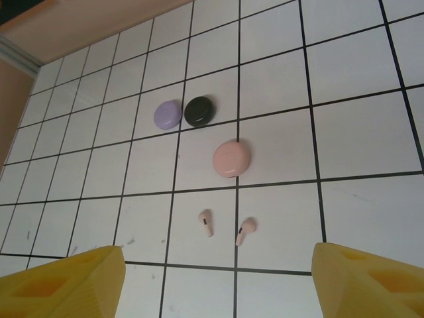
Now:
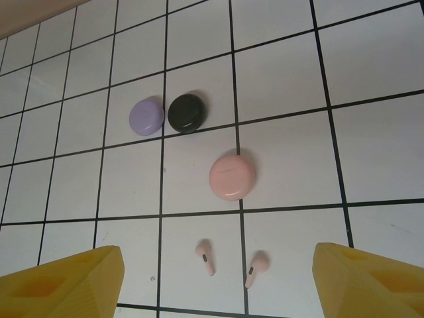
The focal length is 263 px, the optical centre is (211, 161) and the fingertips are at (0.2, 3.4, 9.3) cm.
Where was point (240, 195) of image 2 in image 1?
[237, 173]
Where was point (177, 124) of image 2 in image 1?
[191, 120]
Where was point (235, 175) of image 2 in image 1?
[233, 156]
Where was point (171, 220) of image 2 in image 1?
[181, 195]
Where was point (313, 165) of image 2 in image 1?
[296, 150]
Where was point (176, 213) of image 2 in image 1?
[185, 190]
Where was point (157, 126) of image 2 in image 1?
[175, 123]
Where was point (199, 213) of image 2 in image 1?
[204, 189]
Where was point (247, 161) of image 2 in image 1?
[243, 147]
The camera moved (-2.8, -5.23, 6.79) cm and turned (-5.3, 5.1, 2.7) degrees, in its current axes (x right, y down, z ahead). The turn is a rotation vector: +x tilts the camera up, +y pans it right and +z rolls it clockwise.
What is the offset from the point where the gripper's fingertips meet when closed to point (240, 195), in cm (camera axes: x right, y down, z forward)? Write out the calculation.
Same point in image 1: (237, 173)
Lens distortion: small
With the camera's turn undone = (237, 173) rotated by (5.3, -5.1, -2.7) degrees = (213, 148)
Disparity in y = 148 - 195 = -47 px
Pixels from centre = 148 - 161 = -13 px
Depth = (focal length · move down - pixels from centre · move ahead) / disparity = (263 · (-5.23) - (-13) · 6.79) / (-47) = (-1375.49 - (-88.27)) / (-47) = -1287.22 / (-47) = 27.4 cm
Right of the camera = (x - centre x) · depth / focal length = (240 - 211) · 27.4 / 263 = 3.0 cm
Down from the camera = (y - centre y) · depth / focal length = (195 - 161) · 27.4 / 263 = 3.5 cm
Offset = (right, down, depth) - fingertips = (3.0, 3.5, 27.4) - (0.2, 3.4, 9.3) = (2.8, 0.1, 18.1) cm
Between the fingers? no
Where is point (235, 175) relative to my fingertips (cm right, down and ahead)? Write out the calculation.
Same point in image 1: (233, 156)
Lens distortion: small
With the camera's turn undone = (233, 156) rotated by (5.3, -5.1, -2.7) degrees = (209, 131)
Disparity in y = 131 - 175 = -44 px
Pixels from centre = 131 - 161 = -30 px
Depth = (focal length · move down - pixels from centre · move ahead) / disparity = (263 · (-5.23) - (-30) · 6.79) / (-44) = (-1375.49 - (-203.7)) / (-44) = -1171.79 / (-44) = 26.6 cm
Right of the camera = (x - centre x) · depth / focal length = (235 - 211) · 26.6 / 263 = 2.4 cm
Down from the camera = (y - centre y) · depth / focal length = (175 - 161) · 26.6 / 263 = 1.4 cm
Offset = (right, down, depth) - fingertips = (2.4, 1.4, 26.6) - (0.2, 3.4, 9.3) = (2.2, -2.0, 17.3) cm
Between the fingers? no
